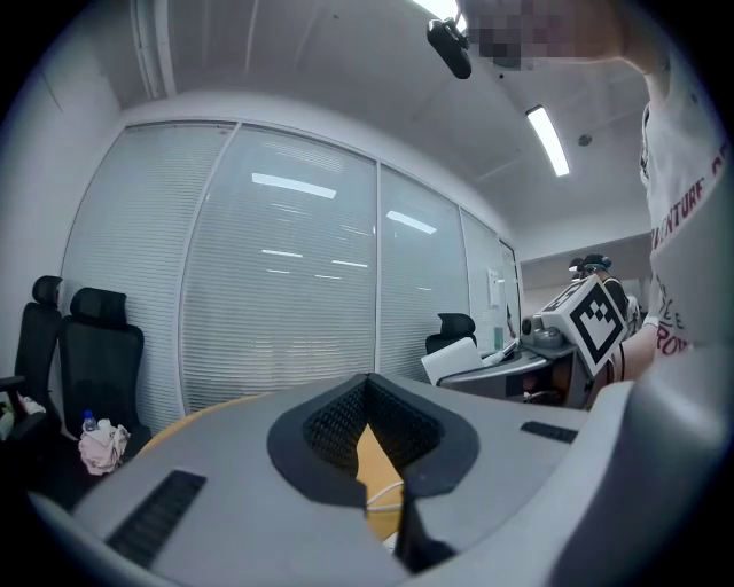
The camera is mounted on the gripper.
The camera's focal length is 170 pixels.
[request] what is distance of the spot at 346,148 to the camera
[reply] 108.7 cm, roughly.
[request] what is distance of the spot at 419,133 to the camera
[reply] 160.0 cm, roughly.
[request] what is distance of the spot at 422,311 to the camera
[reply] 123.5 cm, roughly.
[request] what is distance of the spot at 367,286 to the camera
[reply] 105.2 cm, roughly.
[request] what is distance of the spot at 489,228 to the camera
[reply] 206.9 cm, roughly.
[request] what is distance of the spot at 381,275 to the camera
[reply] 109.9 cm, roughly.
